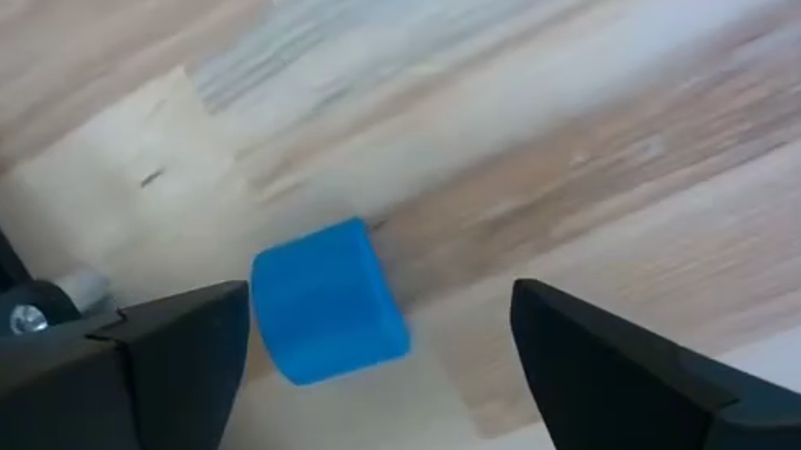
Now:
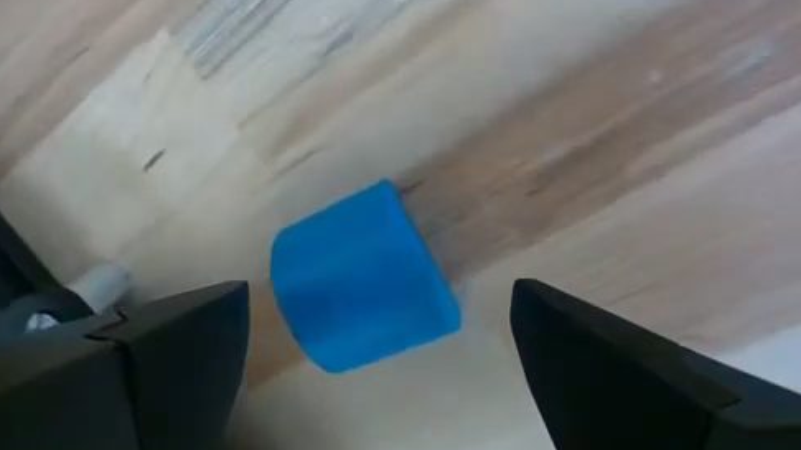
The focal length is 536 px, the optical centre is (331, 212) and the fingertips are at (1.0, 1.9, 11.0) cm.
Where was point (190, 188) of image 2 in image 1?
[182, 206]
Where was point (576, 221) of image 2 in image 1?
[510, 268]
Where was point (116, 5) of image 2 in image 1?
[142, 39]
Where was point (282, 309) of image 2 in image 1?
[259, 322]
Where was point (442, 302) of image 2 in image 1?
[396, 328]
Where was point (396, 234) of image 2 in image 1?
[362, 265]
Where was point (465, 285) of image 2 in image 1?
[416, 316]
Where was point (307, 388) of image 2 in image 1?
[271, 399]
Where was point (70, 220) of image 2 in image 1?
[60, 223]
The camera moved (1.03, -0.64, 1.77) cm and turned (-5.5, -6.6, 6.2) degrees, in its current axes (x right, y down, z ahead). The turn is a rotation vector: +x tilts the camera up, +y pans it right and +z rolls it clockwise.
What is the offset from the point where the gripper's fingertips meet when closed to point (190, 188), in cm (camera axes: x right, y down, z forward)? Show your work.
Match in image 1: (182, 206)
Lens distortion: small
Without the rotation = (182, 206) rotated by (5.5, 6.6, -6.2) degrees = (244, 168)
Disparity in x = 244 - 190 = 54 px
Pixels from centre = 244 - 331 = -87 px
Depth = (focal length * move right - pixels from centre * move ahead) / disparity = (536 * 1.03 - (-87) * 1.77) / 54 = (552.08 - (-153.99)) / 54 = 706.07 / 54 = 13.1 cm
Right of the camera = (x - centre x) * depth / focal length = (190 - 331) * 13.1 / 536 = -3.4 cm
Down from the camera = (y - centre y) * depth / focal length = (188 - 212) * 13.1 / 536 = -0.6 cm
From the fingertips = (right, down, depth) - fingertips = (-3.4, -0.6, 13.1) - (1.0, 1.9, 11.0) = (-4.4, -2.5, 2.1) cm
If I closed now, would that point be between the fingertips? no
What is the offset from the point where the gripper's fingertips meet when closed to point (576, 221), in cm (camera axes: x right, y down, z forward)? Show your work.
Match in image 1: (510, 268)
Lens distortion: small
Without the rotation = (510, 268) rotated by (5.5, 6.6, -6.2) degrees = (583, 194)
Disparity in y = 194 - 221 = -27 px
Pixels from centre = 194 - 212 = -18 px
Depth = (focal length * move down - pixels from centre * move ahead) / disparity = (536 * (-0.64) - (-18) * 1.77) / (-27) = (-343.04 - (-31.86)) / (-27) = -311.18 / (-27) = 11.5 cm
Right of the camera = (x - centre x) * depth / focal length = (576 - 331) * 11.5 / 536 = 5.3 cm
Down from the camera = (y - centre y) * depth / focal length = (221 - 212) * 11.5 / 536 = 0.2 cm
From the fingertips = (right, down, depth) - fingertips = (5.3, 0.2, 11.5) - (1.0, 1.9, 11.0) = (4.3, -1.7, 0.5) cm
If I closed now, would that point be between the fingertips? maybe
